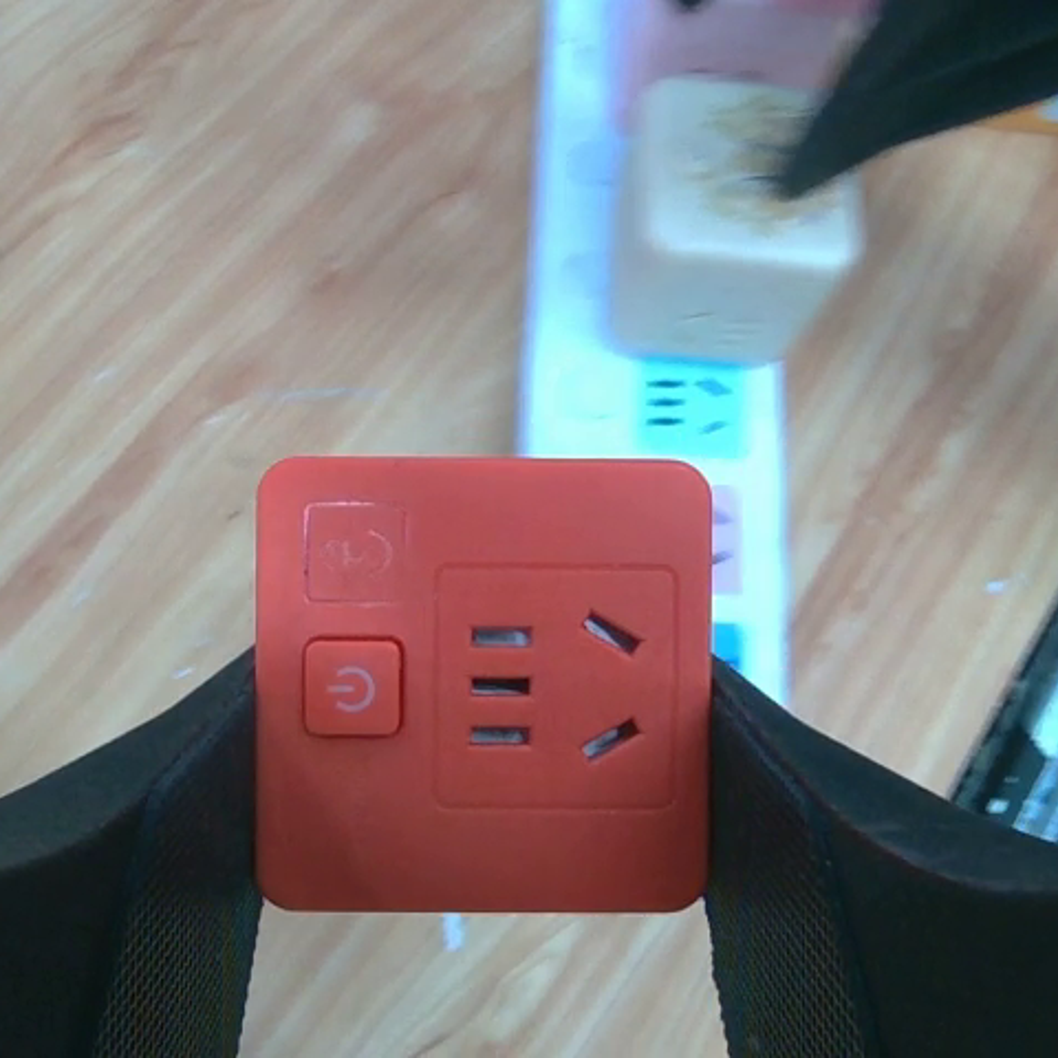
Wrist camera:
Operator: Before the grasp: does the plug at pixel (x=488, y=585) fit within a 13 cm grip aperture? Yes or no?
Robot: Yes
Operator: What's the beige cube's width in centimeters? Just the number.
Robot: 6.2
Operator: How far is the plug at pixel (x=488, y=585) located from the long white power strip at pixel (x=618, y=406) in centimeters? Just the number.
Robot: 17.6
